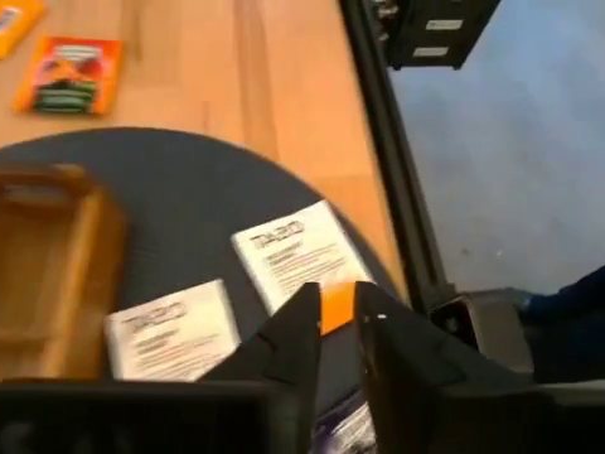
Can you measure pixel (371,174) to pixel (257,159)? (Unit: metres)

0.084

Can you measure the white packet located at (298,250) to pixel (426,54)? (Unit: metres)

0.444

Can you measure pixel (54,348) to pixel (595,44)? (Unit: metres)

2.180

